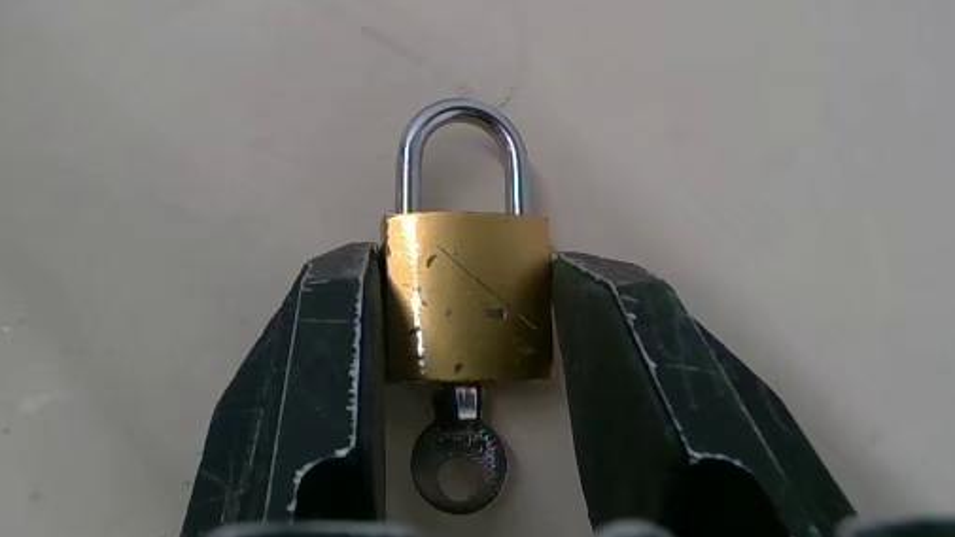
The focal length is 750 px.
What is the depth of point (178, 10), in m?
0.128
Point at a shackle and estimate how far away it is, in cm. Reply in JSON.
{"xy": [441, 114], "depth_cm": 11.3}
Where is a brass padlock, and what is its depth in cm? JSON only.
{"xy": [466, 275], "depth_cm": 9.8}
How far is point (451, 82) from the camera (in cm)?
12.3
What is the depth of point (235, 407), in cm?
6.8
